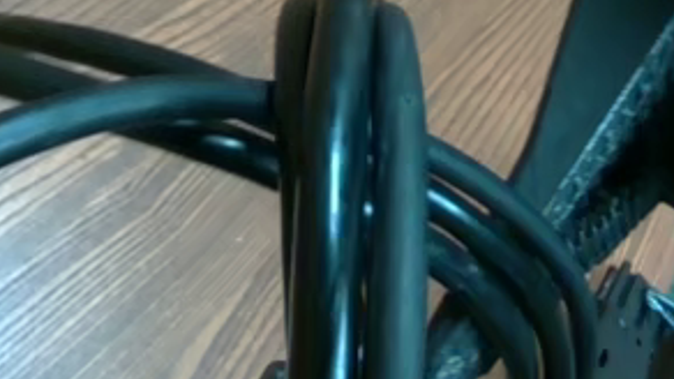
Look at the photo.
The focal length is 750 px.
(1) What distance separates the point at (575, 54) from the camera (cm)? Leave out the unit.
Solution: 10.5
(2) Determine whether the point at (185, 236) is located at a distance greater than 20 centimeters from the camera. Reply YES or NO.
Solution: YES.
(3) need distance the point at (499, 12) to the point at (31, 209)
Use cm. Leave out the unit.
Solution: 42.4
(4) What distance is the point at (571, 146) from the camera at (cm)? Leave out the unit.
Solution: 10.2
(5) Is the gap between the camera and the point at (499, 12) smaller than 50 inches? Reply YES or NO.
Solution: YES.
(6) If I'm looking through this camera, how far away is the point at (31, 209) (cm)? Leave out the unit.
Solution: 40.4
